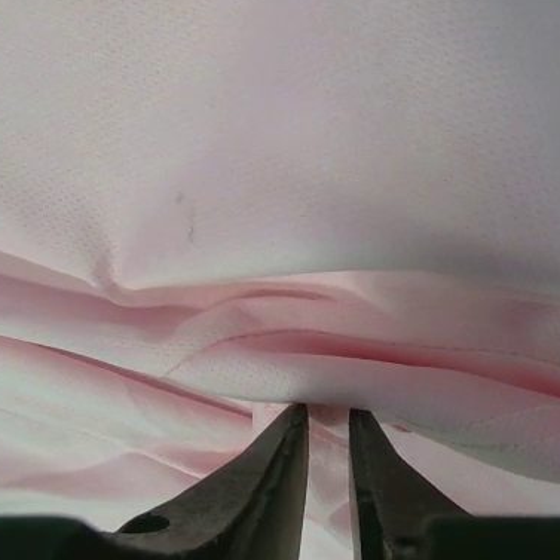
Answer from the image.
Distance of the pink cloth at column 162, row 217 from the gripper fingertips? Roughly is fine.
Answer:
6 centimetres
